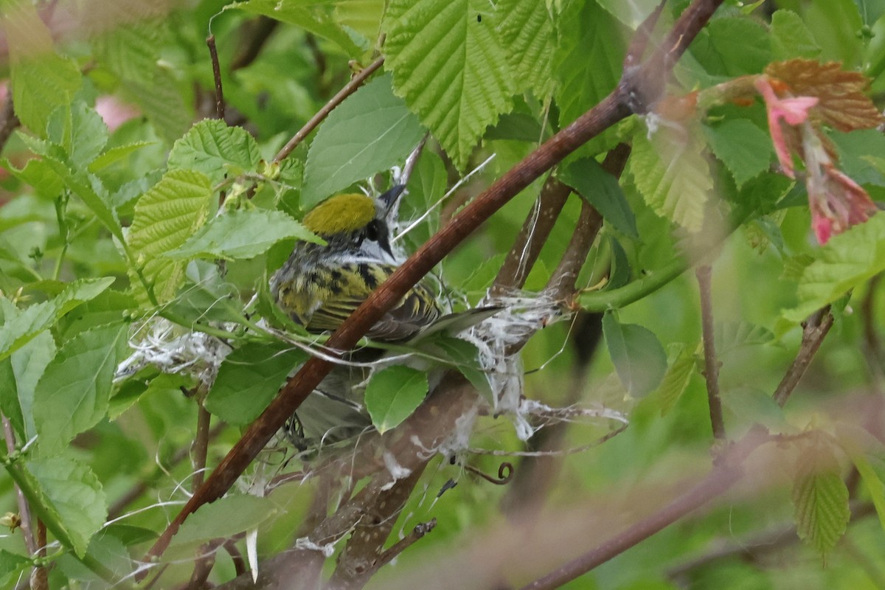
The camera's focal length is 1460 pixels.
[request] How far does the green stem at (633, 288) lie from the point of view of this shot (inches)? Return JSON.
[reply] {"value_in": 18.1}
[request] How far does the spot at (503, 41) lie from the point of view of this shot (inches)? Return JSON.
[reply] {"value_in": 16.7}
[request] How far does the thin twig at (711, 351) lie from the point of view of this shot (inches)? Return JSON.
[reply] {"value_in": 18.8}
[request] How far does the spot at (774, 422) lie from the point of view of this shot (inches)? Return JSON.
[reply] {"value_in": 18.8}
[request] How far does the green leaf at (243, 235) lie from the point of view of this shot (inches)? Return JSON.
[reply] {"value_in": 15.9}
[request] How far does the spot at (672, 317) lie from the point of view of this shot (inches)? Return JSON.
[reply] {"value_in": 27.7}
